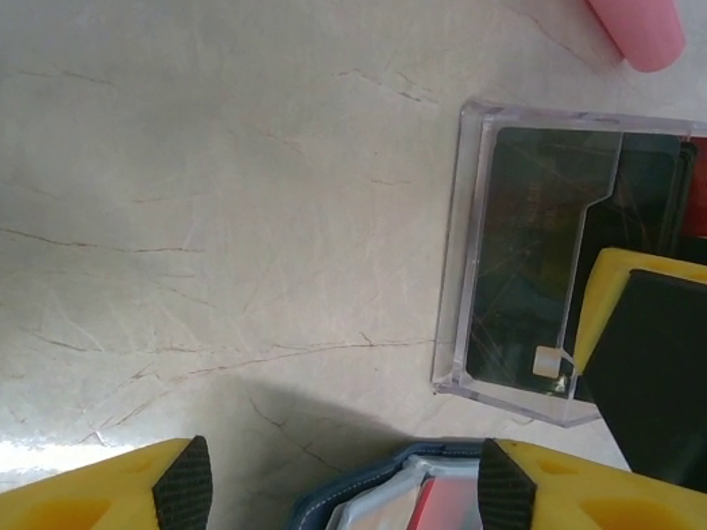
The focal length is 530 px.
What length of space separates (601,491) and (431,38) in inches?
5.32

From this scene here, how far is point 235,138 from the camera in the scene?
13.0 cm

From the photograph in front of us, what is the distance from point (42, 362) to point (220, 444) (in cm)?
5.5

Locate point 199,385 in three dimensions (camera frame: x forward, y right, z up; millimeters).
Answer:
(140, -41, -32)

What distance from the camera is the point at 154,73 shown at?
11.5cm

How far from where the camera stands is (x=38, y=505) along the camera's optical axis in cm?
6.6

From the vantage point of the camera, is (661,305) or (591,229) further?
(591,229)

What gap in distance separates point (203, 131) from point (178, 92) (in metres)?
0.010

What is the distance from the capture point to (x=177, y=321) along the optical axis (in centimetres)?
13.2

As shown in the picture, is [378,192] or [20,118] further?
[378,192]

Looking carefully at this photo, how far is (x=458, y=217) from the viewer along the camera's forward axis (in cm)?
19.0

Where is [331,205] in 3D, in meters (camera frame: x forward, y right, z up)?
(0.153, -0.006, 0.017)

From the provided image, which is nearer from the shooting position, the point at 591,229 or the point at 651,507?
the point at 651,507

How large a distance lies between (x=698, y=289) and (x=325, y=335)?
0.321 feet

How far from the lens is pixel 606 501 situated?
0.227ft

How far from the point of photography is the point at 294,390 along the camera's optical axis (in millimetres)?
161

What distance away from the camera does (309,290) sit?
0.511 ft
